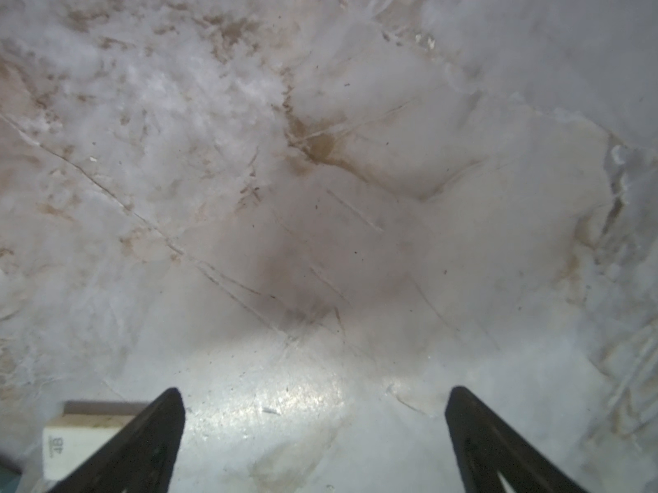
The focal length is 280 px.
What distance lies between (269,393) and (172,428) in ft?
0.166

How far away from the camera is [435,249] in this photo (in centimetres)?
12.8

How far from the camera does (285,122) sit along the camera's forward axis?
123 millimetres

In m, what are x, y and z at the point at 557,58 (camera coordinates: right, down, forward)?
(0.099, -0.076, 0.124)

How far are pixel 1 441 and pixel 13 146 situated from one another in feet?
0.439

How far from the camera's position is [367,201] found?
0.126 metres

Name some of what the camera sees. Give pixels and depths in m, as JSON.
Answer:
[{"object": "white eraser", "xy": [86, 435], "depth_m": 0.120}]

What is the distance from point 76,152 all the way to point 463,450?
189 mm

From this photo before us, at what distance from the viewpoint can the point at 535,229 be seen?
0.421 feet

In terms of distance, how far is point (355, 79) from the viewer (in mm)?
122

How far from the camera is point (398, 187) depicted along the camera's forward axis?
4.95 inches

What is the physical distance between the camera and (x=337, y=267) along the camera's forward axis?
0.127m

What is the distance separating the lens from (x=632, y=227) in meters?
0.129

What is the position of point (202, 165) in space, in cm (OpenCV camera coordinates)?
(-5.7, -3.4, 12.3)

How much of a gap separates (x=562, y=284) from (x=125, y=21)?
224mm
